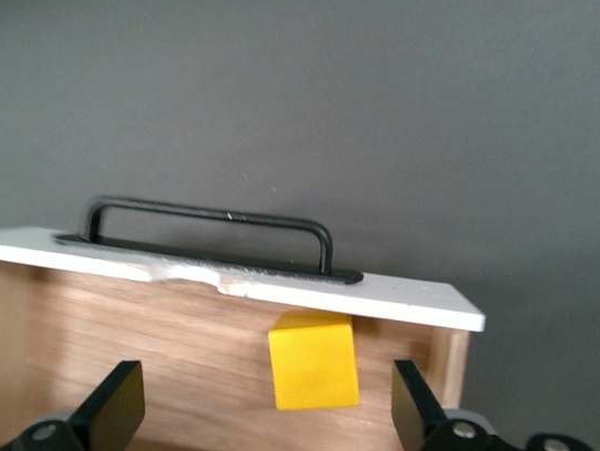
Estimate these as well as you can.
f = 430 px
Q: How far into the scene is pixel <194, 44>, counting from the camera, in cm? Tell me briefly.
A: The z-distance from the camera to pixel <194, 44> is 40.5 centimeters.
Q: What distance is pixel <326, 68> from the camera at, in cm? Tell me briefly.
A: The camera is separated from pixel <326, 68> by 39.4 centimeters.
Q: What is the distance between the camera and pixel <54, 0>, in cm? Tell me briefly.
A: Looking through the camera, pixel <54, 0> is about 41.6 centimeters away.
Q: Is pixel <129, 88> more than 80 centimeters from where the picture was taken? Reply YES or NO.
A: NO
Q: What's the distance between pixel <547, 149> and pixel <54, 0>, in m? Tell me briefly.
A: The Euclidean distance from pixel <547, 149> to pixel <54, 0> measures 0.495 meters.
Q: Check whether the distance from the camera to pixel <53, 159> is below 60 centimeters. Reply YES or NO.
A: YES
